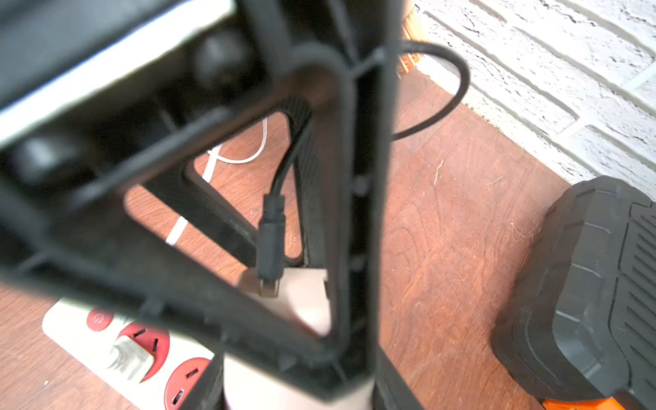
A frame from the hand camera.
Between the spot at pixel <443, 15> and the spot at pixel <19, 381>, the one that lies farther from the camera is the spot at pixel <443, 15>.
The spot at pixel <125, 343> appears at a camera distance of 0.185 meters.
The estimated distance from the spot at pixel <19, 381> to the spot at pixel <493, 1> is 0.676 meters.
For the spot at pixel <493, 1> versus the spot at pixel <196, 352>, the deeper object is the spot at pixel <493, 1>.
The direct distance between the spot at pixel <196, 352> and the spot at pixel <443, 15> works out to 0.561 meters.
